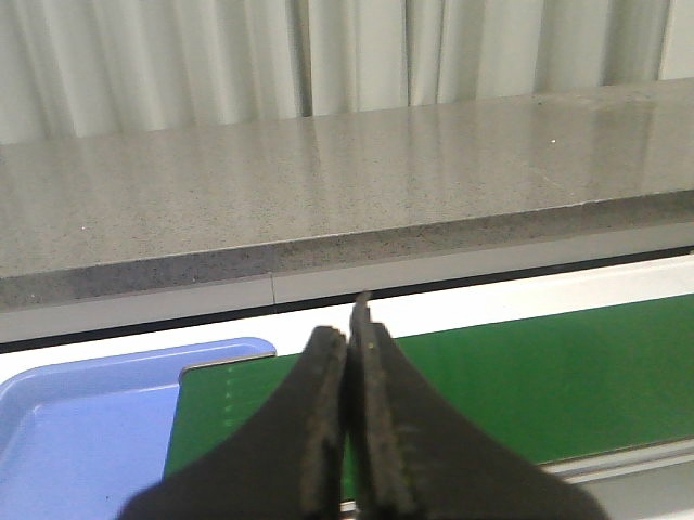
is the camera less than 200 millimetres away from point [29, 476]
No
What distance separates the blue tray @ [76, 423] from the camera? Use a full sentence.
The z-distance from the camera to the blue tray @ [76, 423] is 492 millimetres.
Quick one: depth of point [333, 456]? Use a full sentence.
Relative to the camera, point [333, 456] sits at a depth of 84 millimetres.
